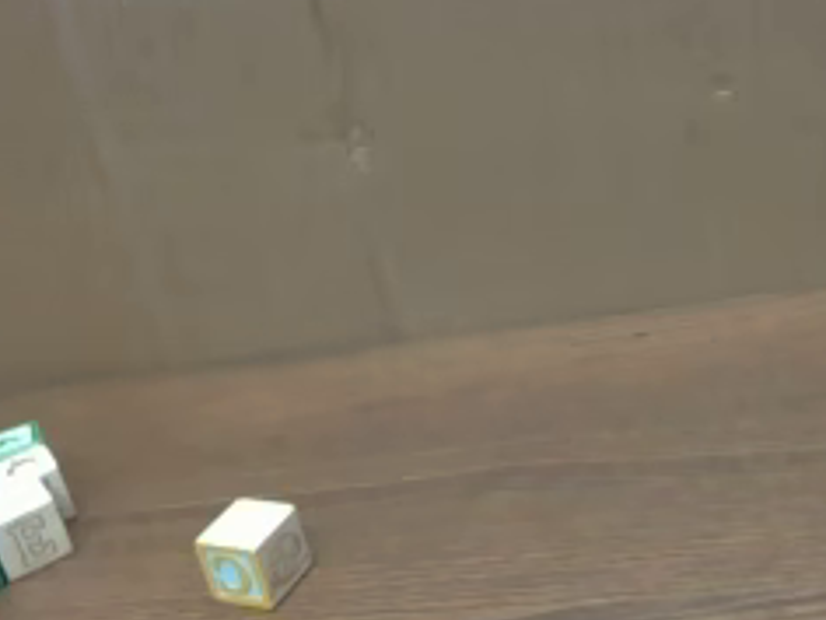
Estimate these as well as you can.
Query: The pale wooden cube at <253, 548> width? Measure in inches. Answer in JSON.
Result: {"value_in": 1.7}
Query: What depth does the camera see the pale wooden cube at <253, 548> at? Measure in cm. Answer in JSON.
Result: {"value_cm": 43.2}
